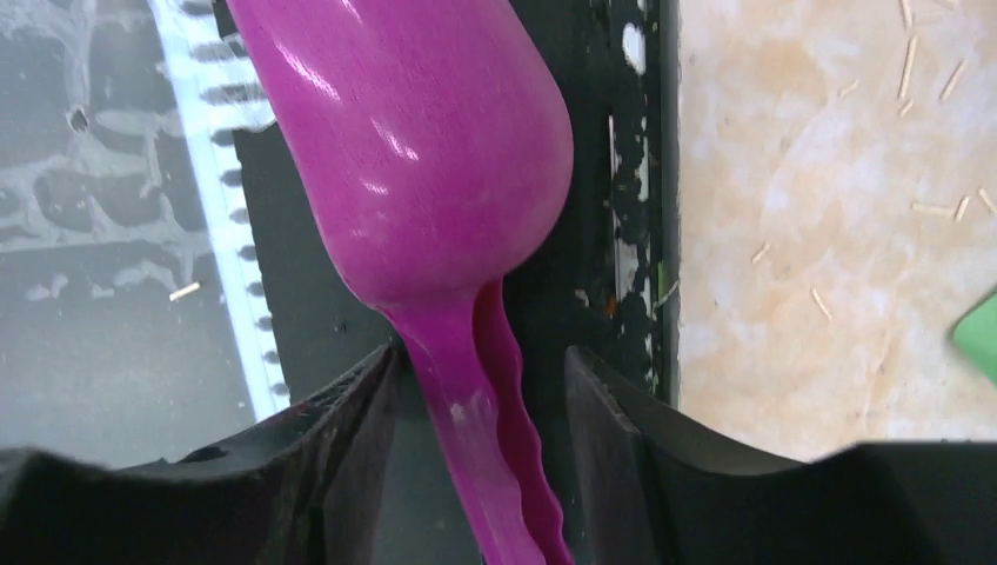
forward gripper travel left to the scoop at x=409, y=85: 0.006 m
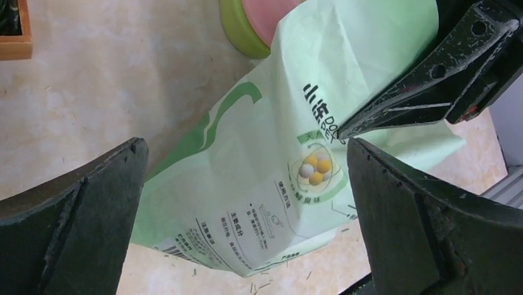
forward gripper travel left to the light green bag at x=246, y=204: 0.020 m
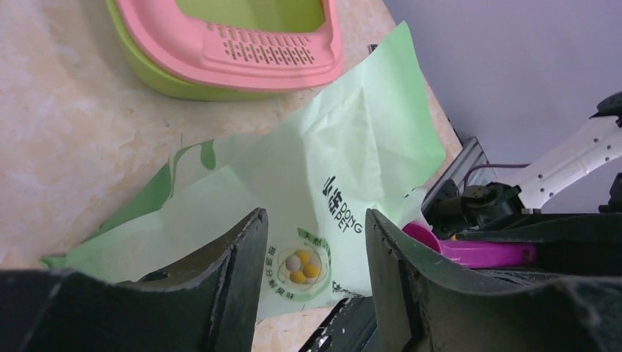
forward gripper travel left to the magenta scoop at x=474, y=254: 0.044 m
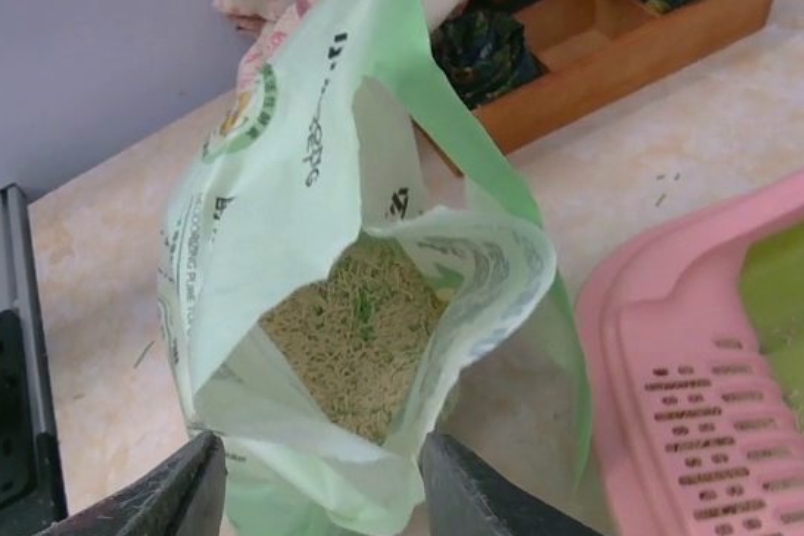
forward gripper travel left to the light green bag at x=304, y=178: 0.103 m
